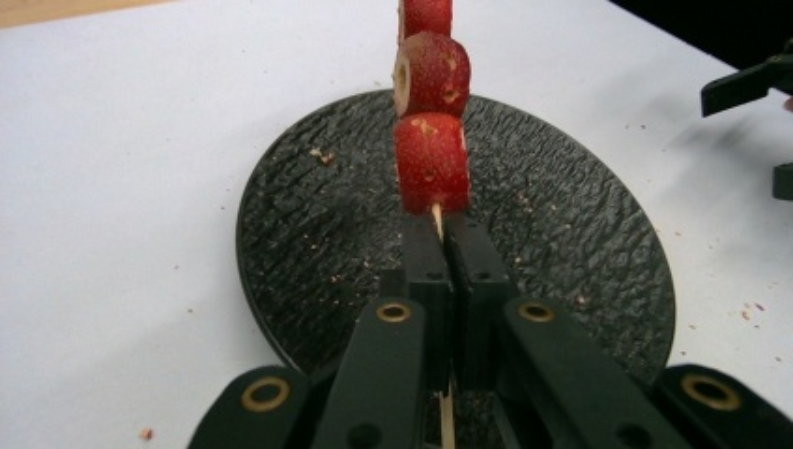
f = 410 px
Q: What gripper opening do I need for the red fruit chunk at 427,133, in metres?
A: around 0.020 m
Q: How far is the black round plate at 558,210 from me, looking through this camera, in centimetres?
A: around 22.5 cm
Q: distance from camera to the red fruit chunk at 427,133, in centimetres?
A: around 10.9 cm
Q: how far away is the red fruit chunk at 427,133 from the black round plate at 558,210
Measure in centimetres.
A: around 14.4 cm
